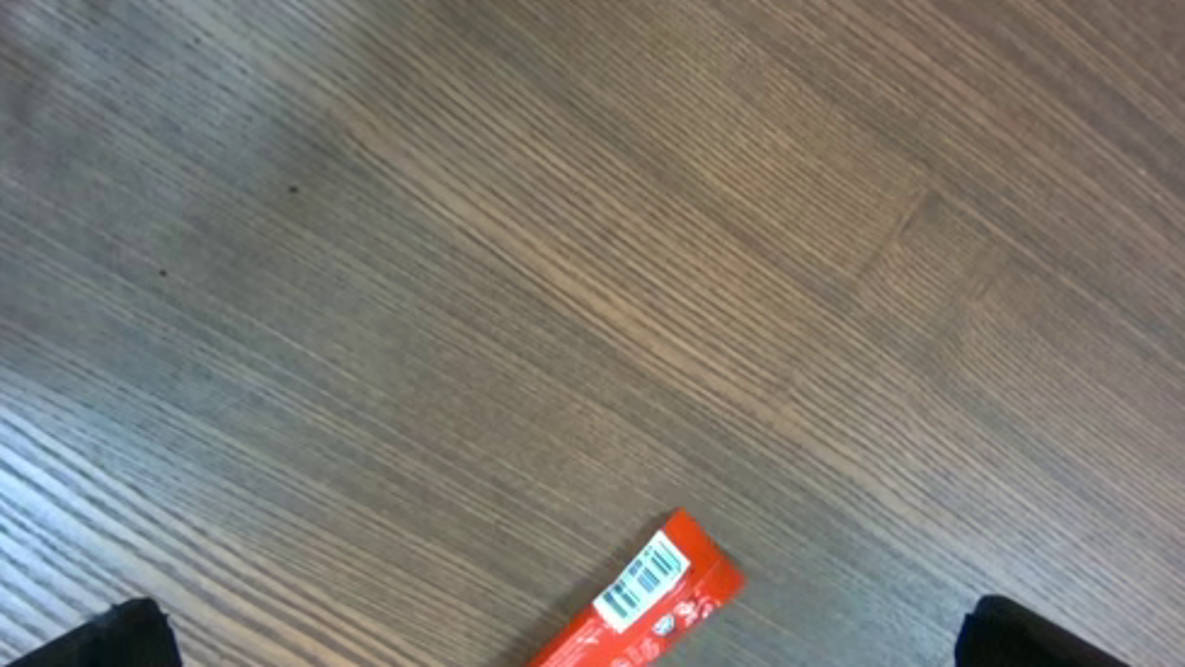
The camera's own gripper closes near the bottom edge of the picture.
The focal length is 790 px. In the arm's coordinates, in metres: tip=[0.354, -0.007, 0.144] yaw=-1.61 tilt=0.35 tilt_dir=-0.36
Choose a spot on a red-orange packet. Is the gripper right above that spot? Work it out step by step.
Red-orange packet: at (679, 580)
Spot straight below the gripper: (515, 408)
Gap right in the image ≈ 0.054 m
Gap up in the image ≈ -0.057 m
Image right, in the arm's axes = (cos(yaw), sin(yaw)) = (cos(-1.61), sin(-1.61)) = (-0.039, -0.999)
Image up, in the arm's axes = (-sin(yaw), cos(yaw)) = (0.999, -0.039)
Move = gap right * image right + gap up * image up = 0.054 * (-0.039, -0.999) + (-0.057) * (0.999, -0.039) = (-0.059, -0.052) m
Goal = tip + move = (0.354, -0.007) + (-0.059, -0.052) = (0.295, -0.059) m
Distance to move = sqrt((-0.059)^2 + (-0.052)^2) = 0.079 m
Lined up (within 0.02 m)? 0.079 >= 0.02, so no
